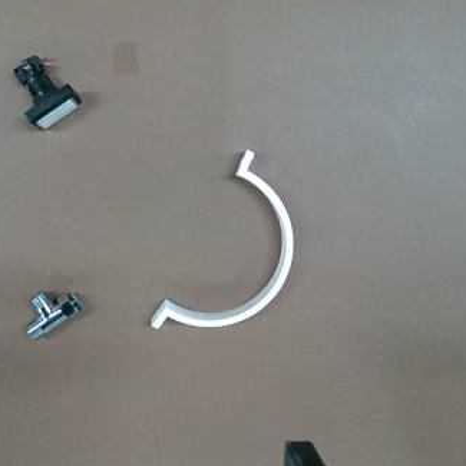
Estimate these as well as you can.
If a detector's box for the small metal fitting seen at (65,306) landed squarely on the curved white strip seen at (168,311), is the box displaced to the right or left of where it belongs? right
Splitting the photo down the middle, which half would be wrong to throw away if the small metal fitting seen at (65,306) is needed, left or right? left
